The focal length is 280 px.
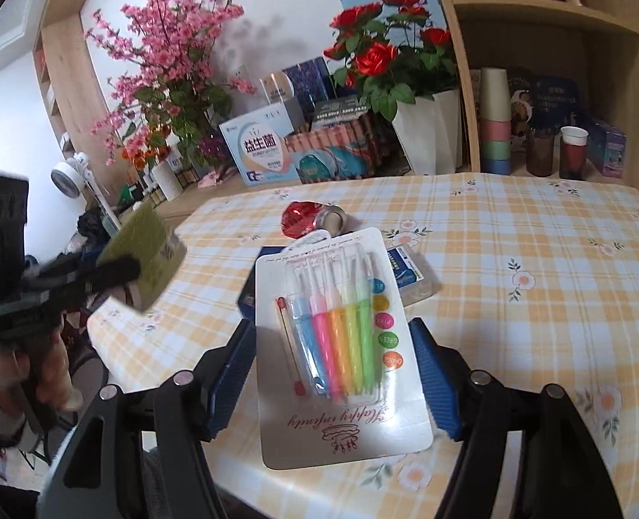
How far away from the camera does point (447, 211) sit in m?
0.403

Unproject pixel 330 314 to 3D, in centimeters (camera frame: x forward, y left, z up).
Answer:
(11.6, -0.5, -2.3)

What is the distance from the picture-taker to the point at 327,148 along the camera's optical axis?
1.949ft

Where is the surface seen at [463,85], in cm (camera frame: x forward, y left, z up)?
(36.5, -24.9, 30.5)

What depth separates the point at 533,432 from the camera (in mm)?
50

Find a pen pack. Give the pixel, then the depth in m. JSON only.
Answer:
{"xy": [341, 349], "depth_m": 0.107}

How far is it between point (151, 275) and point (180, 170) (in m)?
1.375

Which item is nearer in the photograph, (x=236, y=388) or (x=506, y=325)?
(x=236, y=388)

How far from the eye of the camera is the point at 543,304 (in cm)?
22.4

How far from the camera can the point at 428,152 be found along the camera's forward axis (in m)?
0.511

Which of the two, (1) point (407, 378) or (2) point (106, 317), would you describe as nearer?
(1) point (407, 378)

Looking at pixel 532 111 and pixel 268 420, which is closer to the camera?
pixel 268 420

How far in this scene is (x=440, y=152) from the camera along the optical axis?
1.659 ft

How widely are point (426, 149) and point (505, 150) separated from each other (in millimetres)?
171

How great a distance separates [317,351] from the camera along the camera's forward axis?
0.359ft

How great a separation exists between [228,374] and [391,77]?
512 mm

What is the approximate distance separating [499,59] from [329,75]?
50.6 cm

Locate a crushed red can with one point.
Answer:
(302, 218)

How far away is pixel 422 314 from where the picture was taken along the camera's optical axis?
0.279 m
